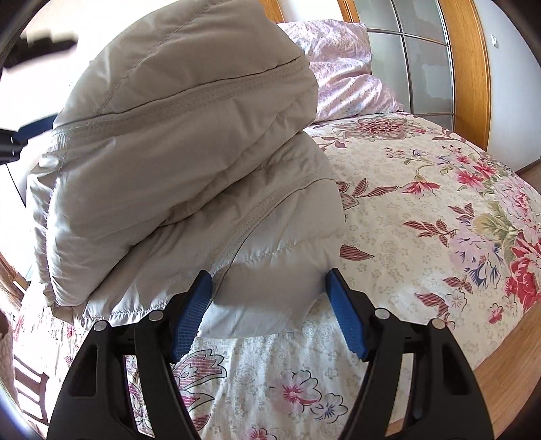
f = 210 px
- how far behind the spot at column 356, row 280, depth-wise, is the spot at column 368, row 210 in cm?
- ~5.0 cm
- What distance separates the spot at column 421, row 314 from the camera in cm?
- ~10.1 cm
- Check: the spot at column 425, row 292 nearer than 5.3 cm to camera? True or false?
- False
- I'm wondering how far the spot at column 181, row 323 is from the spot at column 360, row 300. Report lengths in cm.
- ~7.7 cm
